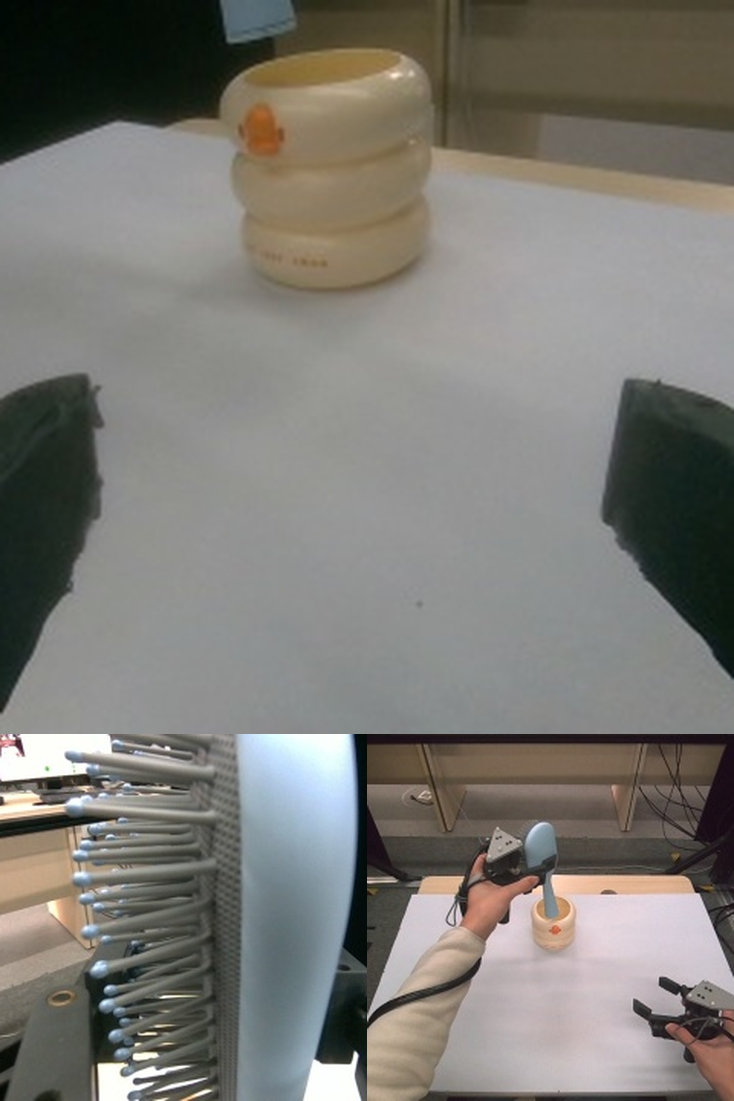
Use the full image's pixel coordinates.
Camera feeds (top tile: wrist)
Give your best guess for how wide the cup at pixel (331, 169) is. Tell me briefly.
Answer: The true width of the cup at pixel (331, 169) is 3.7 inches.
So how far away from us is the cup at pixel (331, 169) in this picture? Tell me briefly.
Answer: From the viewpoint of this photo, the cup at pixel (331, 169) is 12.0 inches away.
